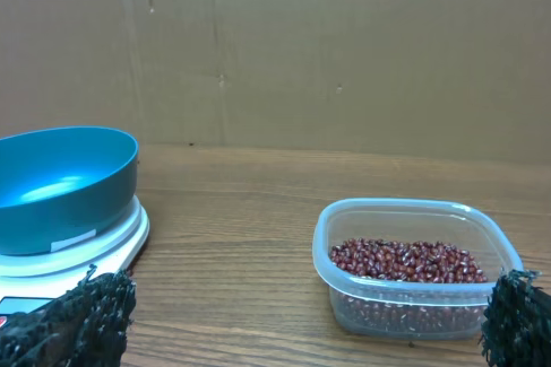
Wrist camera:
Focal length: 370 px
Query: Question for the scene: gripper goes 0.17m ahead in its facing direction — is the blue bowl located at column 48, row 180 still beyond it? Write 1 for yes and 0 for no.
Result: 1
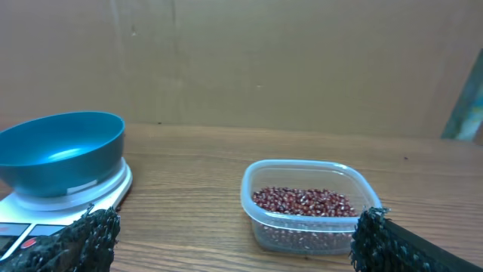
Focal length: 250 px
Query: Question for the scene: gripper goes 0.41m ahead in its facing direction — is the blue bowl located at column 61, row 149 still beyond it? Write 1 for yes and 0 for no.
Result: 0
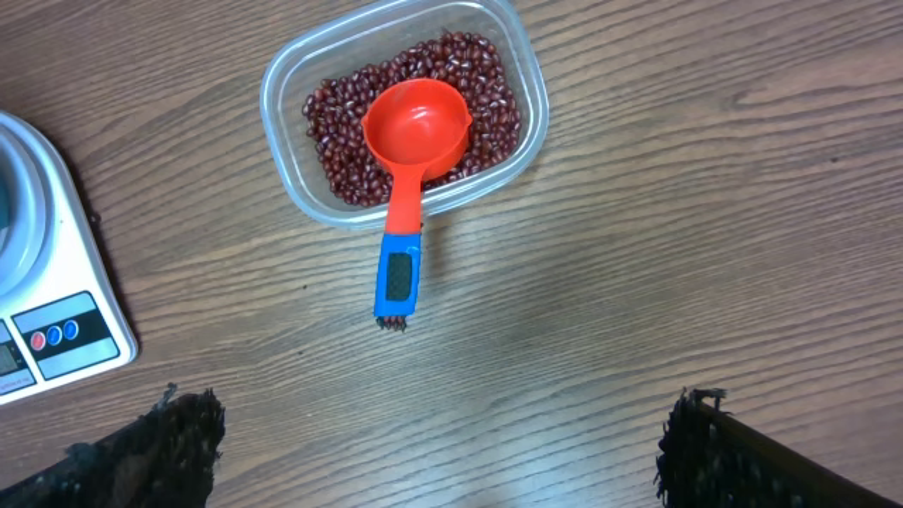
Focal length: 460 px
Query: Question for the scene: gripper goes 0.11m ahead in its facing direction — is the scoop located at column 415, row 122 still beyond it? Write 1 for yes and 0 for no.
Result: 1
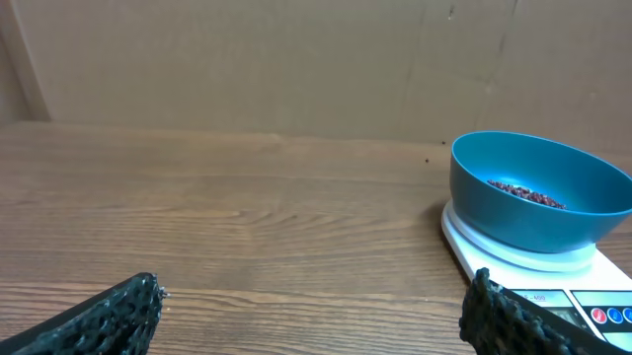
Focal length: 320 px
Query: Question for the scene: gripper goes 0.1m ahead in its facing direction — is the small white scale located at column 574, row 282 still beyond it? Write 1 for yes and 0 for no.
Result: 1
